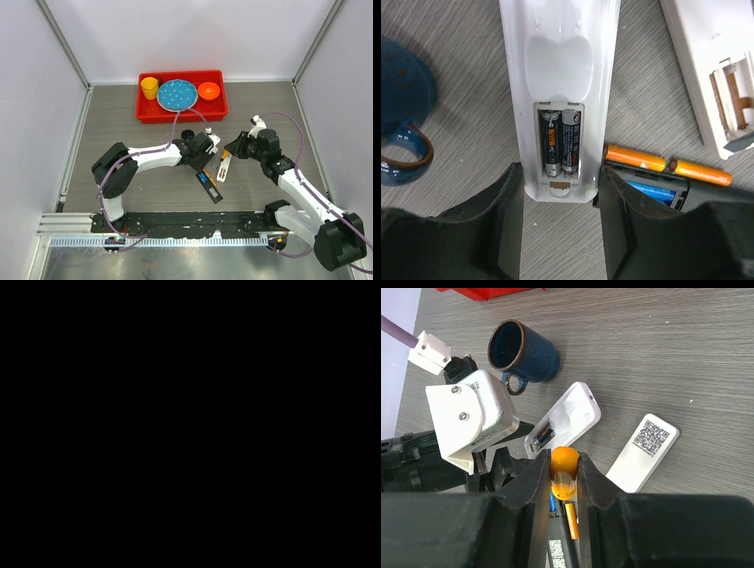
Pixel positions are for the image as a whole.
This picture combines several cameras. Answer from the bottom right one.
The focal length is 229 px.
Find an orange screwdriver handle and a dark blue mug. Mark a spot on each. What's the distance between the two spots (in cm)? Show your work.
Orange screwdriver handle: pixel (564, 472), depth ~ 12.7 cm
Dark blue mug: pixel (521, 352), depth ~ 25.6 cm
Offset across the image ~ 12.1 cm
Depth offset = 25.6 - 12.7 = 12.9 cm
Straight-line distance = sqrt(offset across the image**2 + depth offset**2) = sqrt(12.1**2 + 12.9**2) = 17.7 cm
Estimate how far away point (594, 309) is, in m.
0.298
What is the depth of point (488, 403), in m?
0.135
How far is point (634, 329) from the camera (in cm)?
26.4
